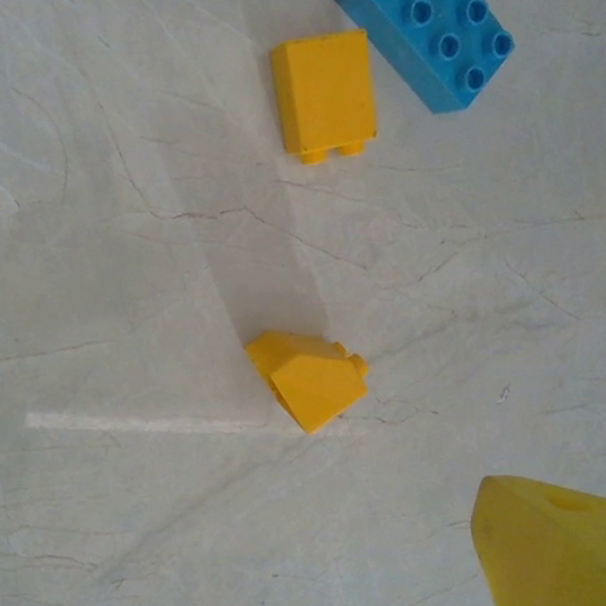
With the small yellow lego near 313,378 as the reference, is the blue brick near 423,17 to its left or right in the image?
right
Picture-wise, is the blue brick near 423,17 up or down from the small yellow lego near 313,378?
up
